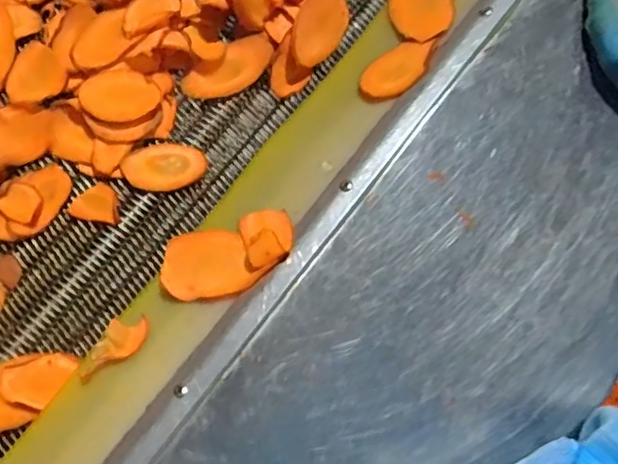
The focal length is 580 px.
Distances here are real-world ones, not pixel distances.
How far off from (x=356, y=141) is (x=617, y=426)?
0.679 feet

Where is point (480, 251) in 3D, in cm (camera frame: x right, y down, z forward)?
(10.5, 1.1, 39.3)

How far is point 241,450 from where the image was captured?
1.120 ft

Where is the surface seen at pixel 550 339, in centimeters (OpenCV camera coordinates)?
(14.2, 6.4, 39.1)

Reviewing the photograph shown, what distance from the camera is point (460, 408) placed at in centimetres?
37.0

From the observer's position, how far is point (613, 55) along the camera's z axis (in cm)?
42.1

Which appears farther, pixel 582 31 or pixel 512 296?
pixel 582 31

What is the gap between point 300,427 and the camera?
0.35 m

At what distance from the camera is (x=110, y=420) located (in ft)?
1.12

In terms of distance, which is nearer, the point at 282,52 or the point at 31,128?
the point at 31,128

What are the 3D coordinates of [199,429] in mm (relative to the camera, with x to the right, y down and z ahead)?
(-64, 113, 337)

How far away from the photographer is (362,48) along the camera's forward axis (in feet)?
1.44

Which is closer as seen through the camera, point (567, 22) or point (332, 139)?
point (332, 139)

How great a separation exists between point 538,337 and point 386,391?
100mm

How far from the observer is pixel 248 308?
35.6 cm

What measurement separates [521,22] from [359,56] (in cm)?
10.9

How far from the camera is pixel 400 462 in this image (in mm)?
359

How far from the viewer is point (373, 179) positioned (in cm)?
38.4

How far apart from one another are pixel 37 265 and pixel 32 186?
5.6cm

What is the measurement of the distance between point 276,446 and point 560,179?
24.7cm
